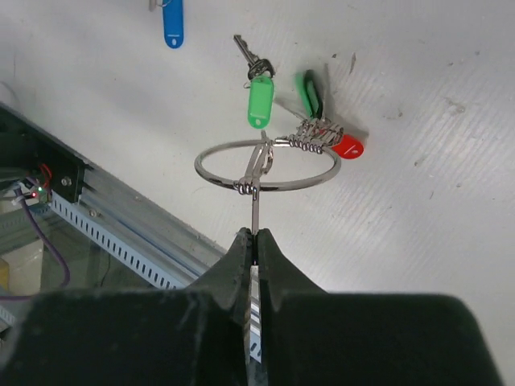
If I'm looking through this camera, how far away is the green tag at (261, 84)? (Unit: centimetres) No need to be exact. Estimated at 28 centimetres.
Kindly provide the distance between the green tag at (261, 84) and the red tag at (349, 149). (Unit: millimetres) ~98 millimetres
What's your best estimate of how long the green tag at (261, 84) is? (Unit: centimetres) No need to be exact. About 5 centimetres, I think.
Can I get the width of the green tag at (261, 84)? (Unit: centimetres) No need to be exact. Just about 2 centimetres.
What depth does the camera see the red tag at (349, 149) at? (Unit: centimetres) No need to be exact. Its depth is about 27 centimetres.
